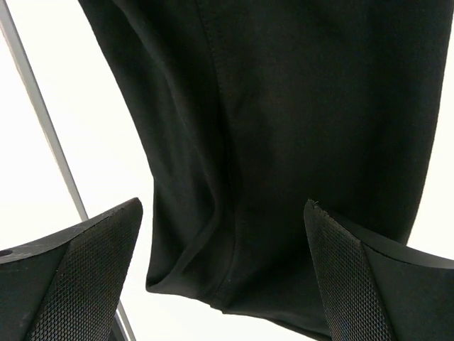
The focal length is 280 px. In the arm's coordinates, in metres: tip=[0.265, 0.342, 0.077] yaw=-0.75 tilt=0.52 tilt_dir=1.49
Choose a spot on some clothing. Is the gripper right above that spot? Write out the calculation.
Clothing: at (268, 106)
Going straight down, the gripper lands at: (250, 164)
Offset right in the image ≈ 0.011 m
Offset up in the image ≈ 0.041 m
Image right, in the arm's axes = (cos(yaw), sin(yaw)) = (cos(-0.75), sin(-0.75)) = (0.732, -0.682)
Image up, in the arm's axes = (-sin(yaw), cos(yaw)) = (0.682, 0.732)
Move = offset right × image right + offset up × image up = 0.011 × (0.732, -0.682) + 0.041 × (0.682, 0.732) = (0.036, 0.023) m
Goal = tip + move = (0.265, 0.342) + (0.036, 0.023) = (0.301, 0.365) m
Distance to move = √(0.036² + 0.023²) = 0.043 m
Lined up (within 0.02 m)? 0.043 ≥ 0.02, so no
